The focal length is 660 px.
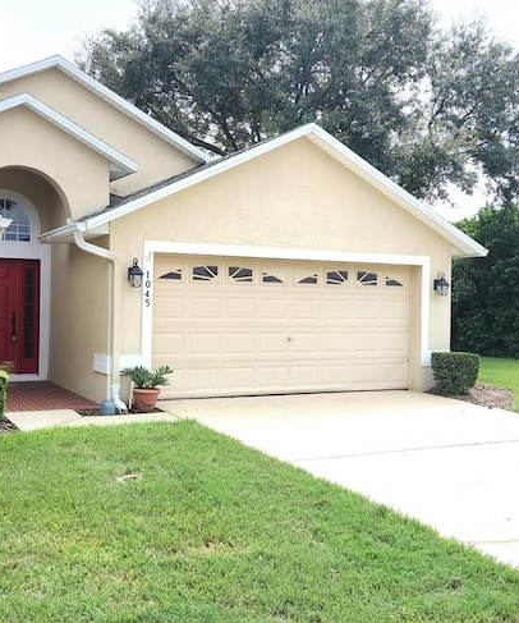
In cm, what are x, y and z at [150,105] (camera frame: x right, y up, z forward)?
(-402, 754, 2406)

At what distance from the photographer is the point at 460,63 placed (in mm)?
24448

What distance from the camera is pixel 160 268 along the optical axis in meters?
11.4

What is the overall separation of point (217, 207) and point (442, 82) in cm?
1597

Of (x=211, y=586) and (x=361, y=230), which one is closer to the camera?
(x=211, y=586)

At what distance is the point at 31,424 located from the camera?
894 cm

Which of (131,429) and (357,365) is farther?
(357,365)

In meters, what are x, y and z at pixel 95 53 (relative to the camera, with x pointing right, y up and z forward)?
(-6.02, 9.44, 23.87)

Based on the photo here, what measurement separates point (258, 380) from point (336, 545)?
740cm

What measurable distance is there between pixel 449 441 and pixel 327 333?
4.31m

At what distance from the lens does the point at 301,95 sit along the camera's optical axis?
23.5m

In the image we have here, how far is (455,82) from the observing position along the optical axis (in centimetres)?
2435

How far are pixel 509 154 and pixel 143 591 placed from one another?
2367 cm

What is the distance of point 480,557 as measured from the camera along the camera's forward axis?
4.86 metres

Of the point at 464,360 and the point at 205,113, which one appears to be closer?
the point at 464,360

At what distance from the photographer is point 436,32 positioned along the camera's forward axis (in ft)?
80.1

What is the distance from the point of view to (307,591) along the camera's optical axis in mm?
4110

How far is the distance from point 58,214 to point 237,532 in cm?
910

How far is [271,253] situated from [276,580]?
8.25m

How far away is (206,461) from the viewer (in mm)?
7084

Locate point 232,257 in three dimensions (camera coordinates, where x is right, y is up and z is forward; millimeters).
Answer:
(-506, 966, 11912)

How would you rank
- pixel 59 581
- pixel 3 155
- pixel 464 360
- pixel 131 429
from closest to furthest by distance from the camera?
pixel 59 581
pixel 131 429
pixel 3 155
pixel 464 360

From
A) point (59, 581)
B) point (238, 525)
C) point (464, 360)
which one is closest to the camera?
point (59, 581)
